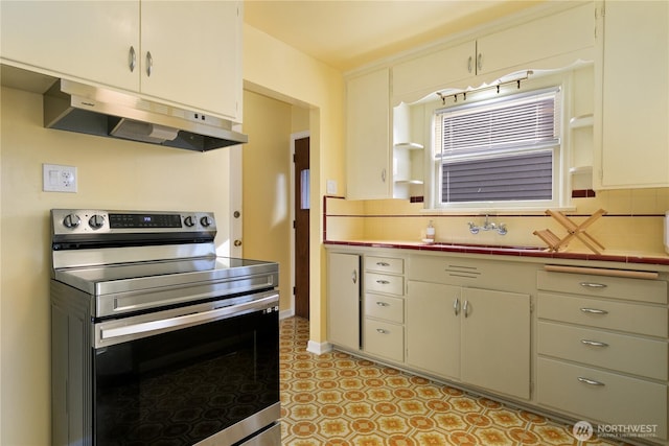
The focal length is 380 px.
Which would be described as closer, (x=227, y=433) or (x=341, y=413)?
(x=227, y=433)

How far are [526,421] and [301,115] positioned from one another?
339 centimetres

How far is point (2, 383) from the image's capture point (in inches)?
56.4

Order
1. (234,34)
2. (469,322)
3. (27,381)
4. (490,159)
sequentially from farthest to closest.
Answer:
1. (490,159)
2. (469,322)
3. (234,34)
4. (27,381)

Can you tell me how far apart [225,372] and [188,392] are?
15cm

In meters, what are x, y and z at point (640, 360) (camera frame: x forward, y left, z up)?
(1.82, -1.46, -0.66)

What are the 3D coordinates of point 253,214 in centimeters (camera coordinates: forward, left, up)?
(389, 83, 9)

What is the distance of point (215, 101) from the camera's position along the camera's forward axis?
5.94 feet

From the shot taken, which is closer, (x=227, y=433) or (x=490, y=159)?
(x=227, y=433)

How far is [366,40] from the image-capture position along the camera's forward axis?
9.13ft

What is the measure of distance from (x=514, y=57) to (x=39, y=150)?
2619 millimetres

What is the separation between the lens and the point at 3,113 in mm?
1425

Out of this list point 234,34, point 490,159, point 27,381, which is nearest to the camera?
point 27,381

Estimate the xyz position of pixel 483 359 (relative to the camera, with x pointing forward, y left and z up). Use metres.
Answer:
(2.31, -0.91, -0.83)

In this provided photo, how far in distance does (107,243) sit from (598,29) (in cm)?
277

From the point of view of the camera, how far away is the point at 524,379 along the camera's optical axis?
85.0 inches

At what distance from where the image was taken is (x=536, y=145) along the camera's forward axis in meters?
2.66

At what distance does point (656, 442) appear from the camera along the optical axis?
1.79 meters

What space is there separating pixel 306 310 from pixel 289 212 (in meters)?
1.11

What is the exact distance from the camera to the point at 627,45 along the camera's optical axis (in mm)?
2041

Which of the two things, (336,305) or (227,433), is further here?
(336,305)

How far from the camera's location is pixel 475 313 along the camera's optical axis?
7.68 feet

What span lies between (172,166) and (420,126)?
6.93 ft
